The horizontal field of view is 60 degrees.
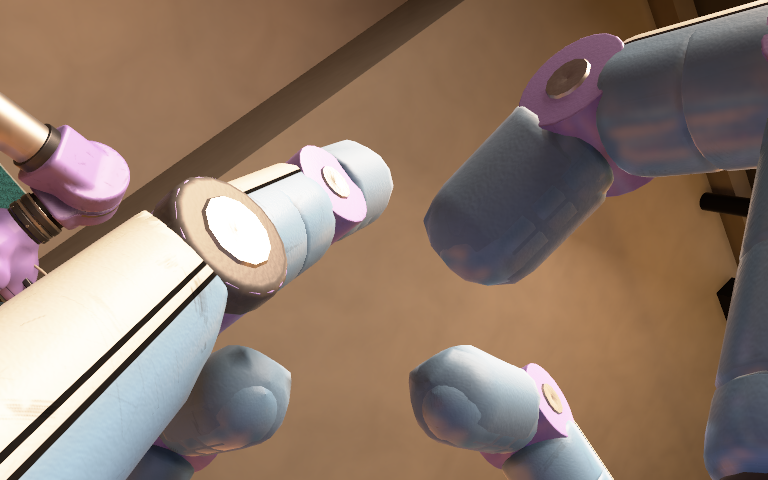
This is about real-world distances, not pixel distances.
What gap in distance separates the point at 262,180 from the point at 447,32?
2957 millimetres

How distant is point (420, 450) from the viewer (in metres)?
3.287

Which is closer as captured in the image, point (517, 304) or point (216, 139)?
point (216, 139)

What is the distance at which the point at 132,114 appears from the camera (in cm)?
326.9

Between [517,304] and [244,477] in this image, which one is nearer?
[244,477]

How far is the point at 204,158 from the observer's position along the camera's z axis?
298.8cm

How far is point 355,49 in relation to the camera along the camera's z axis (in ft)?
10.724

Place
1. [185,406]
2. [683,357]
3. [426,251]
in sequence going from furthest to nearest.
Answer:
[683,357] > [426,251] > [185,406]

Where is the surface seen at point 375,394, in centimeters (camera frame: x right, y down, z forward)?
(-3.9, 71.7, 310.0)

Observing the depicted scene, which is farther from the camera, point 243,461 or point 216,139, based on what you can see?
point 216,139

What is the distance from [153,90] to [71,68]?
37.3cm

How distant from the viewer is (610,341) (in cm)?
378.2

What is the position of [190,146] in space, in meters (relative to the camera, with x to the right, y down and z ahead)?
(-0.992, -0.479, 3.426)

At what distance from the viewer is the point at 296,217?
11.8 cm

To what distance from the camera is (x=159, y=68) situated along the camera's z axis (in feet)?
10.785

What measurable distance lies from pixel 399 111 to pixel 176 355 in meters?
2.862

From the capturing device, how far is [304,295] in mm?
2835

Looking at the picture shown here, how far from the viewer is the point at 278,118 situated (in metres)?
2.889

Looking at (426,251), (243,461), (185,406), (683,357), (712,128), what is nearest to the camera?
(712,128)

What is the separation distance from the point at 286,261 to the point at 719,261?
4.511m

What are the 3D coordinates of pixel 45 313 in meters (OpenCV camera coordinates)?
(-0.036, 0.008, 0.070)

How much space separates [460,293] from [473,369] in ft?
10.194

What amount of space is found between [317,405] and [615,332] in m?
1.818
